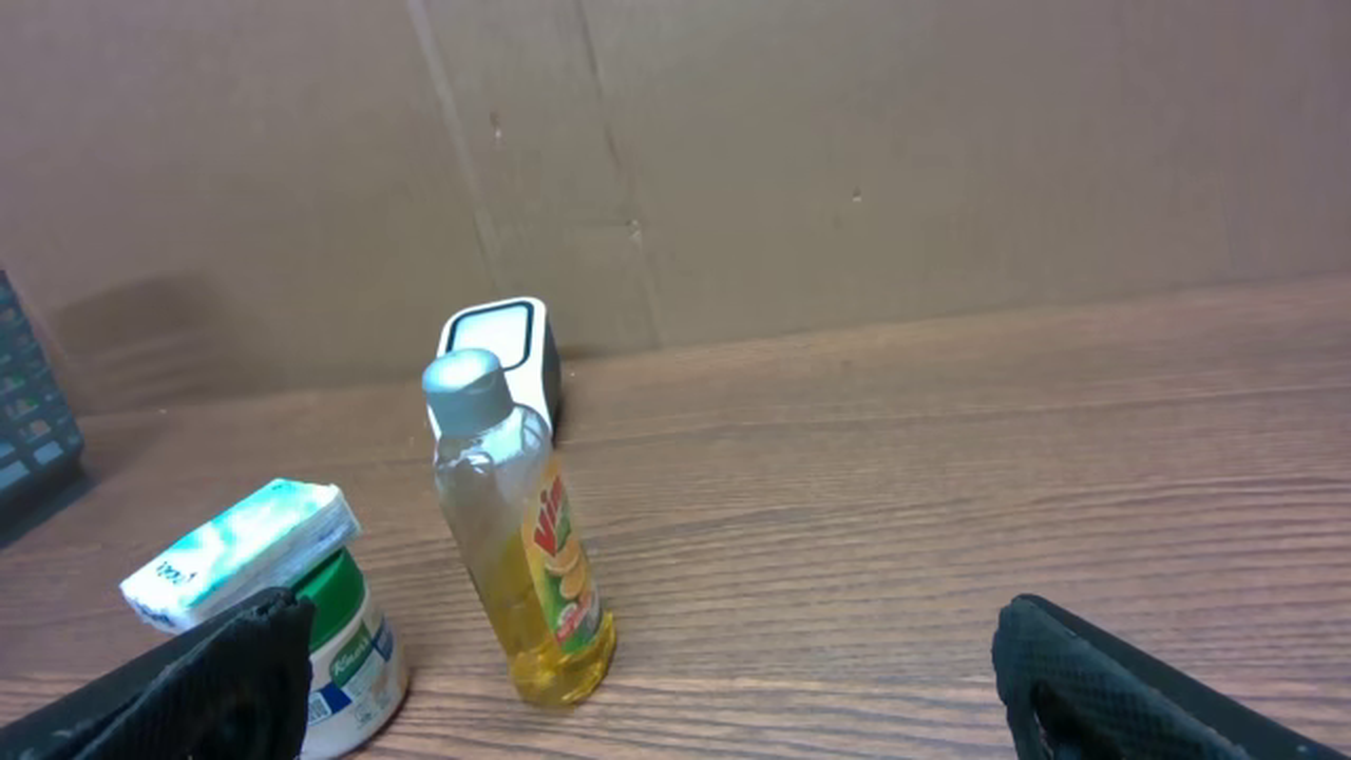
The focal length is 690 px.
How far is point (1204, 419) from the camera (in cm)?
39.9
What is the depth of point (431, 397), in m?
0.259
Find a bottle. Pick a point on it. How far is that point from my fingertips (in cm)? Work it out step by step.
Where the fingertips would meet: at (667, 628), depth ≈ 9.5 cm
Bottle: at (503, 499), depth ≈ 26.4 cm
Forward = object depth - fingertip depth = 26.4 - 9.5 = 16.9 cm
Right of the fingertips ≈ -6.4 cm
Down from the fingertips ≈ 1.2 cm
Straight-line distance = √(forward² + right² + down²) = √(16.9² + (-6.4)² + 1.2²) = 18.1 cm
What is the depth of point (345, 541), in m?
0.279
